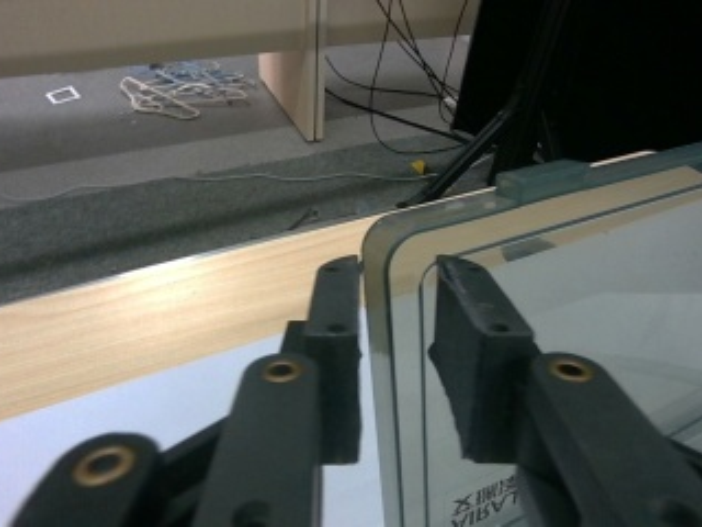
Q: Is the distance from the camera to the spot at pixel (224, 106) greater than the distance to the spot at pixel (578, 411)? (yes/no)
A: Yes
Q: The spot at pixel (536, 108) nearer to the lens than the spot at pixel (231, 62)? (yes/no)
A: Yes
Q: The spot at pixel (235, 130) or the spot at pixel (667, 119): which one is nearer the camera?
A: The spot at pixel (667, 119)
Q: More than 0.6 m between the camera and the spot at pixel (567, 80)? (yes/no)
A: Yes
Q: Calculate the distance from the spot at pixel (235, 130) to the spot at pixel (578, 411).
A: 1.80 m
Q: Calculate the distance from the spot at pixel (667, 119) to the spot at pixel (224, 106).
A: 1.48 m
